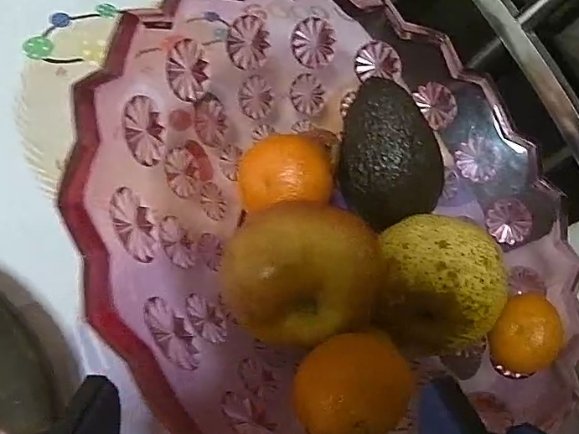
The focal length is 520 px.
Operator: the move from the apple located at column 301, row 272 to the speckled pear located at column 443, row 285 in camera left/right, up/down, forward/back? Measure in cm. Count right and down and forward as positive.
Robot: [6.4, 0.7, 2.8]
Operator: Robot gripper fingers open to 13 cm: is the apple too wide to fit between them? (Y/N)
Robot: N.
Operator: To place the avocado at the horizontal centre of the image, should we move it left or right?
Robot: left
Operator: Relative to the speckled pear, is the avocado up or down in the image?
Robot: up
